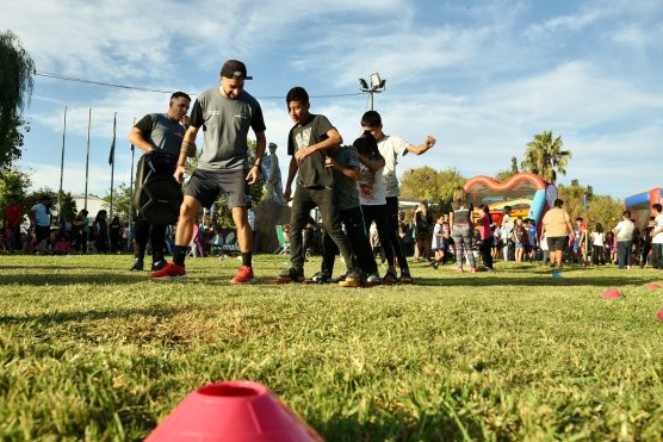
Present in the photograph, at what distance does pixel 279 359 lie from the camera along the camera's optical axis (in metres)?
2.37

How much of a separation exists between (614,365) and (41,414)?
2190 millimetres

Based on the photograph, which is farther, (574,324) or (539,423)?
(574,324)

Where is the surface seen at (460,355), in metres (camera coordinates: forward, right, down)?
(2.61, 0.57, 0.59)

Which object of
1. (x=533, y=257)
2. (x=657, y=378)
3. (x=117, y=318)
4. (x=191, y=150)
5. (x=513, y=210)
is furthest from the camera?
(x=513, y=210)

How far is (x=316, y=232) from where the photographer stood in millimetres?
23930

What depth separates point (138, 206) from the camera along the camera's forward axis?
681 cm

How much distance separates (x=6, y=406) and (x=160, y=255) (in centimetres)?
615

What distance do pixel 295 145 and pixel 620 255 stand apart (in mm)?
14239

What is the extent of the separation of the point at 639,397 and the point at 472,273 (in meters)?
10.1

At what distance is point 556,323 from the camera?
3.74m

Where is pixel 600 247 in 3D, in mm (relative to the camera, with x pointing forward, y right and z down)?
(25534, 11385, 1115)

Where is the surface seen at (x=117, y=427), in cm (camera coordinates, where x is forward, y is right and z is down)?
(155, -57, 55)

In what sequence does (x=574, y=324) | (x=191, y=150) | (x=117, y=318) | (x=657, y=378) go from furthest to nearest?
(x=191, y=150) > (x=574, y=324) > (x=117, y=318) > (x=657, y=378)

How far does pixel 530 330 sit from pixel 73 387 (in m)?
2.49

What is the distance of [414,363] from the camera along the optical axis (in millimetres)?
2422

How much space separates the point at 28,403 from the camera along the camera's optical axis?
5.31 ft

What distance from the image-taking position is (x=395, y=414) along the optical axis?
178cm

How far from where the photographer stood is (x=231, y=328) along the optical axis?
2.98 meters

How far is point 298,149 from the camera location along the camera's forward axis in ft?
21.0

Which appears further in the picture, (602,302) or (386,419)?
(602,302)

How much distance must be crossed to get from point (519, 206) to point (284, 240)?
597 inches

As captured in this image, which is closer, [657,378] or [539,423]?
[539,423]
